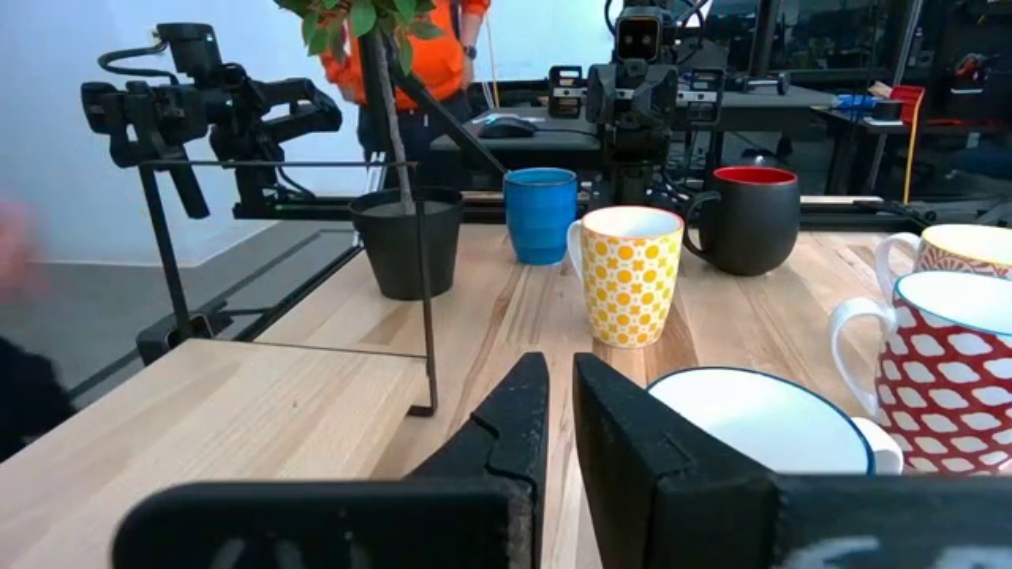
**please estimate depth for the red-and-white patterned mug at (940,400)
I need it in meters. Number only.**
0.283

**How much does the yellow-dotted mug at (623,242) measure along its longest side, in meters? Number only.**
0.124

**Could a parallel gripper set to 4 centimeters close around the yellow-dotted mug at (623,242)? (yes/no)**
no

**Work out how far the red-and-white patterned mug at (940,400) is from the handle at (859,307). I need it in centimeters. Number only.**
6.3

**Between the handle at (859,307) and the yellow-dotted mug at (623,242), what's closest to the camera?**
handle

